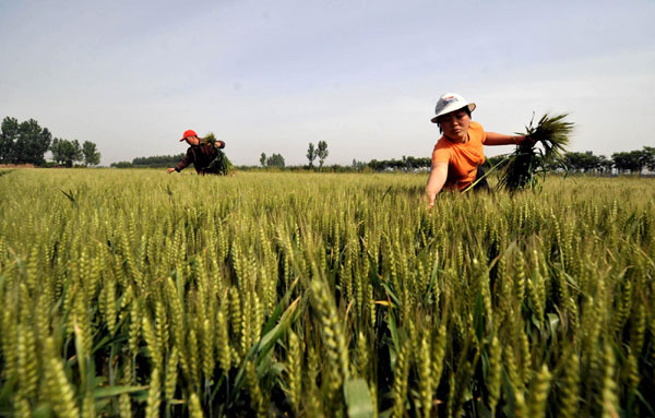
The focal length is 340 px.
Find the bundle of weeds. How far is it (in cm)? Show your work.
Position in the image: (535, 156)
Opposite edges: (507, 189), (568, 115)
Size in the image = √((568 − 507)² + (189 − 115)²) = 96 px
Actual size ≈ 62.3 cm
Depth = focal length × actual size / size in the image = 340 × 62.3 / 96 = 220.6 cm
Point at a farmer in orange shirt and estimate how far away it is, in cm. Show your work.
Position in the image: (460, 146)
Opposite edges: (430, 206), (468, 103)
Size in the image = √((468 − 430)² + (206 − 103)²) = 110 px
Actual size ≈ 72.6 cm
Depth = focal length × actual size / size in the image = 340 × 72.6 / 110 = 224.4 cm
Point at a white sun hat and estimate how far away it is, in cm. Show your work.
Position in the image: (451, 105)
Opposite edges: (435, 109), (474, 103)
Size in the image = √((474 − 435)² + (109 − 103)²) = 39 px
Actual size ≈ 24.0 cm
Depth = focal length × actual size / size in the image = 340 × 24.0 / 39 = 209.2 cm
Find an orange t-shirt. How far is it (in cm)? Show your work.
Position in the image: (461, 157)
Opposite edges: (445, 187), (478, 123)
Size in the image = √((478 − 445)² + (187 − 123)²) = 72 px
Actual size ≈ 47.7 cm
Depth = focal length × actual size / size in the image = 340 × 47.7 / 72 = 225.3 cm
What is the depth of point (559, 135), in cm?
210.9
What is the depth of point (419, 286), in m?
0.907
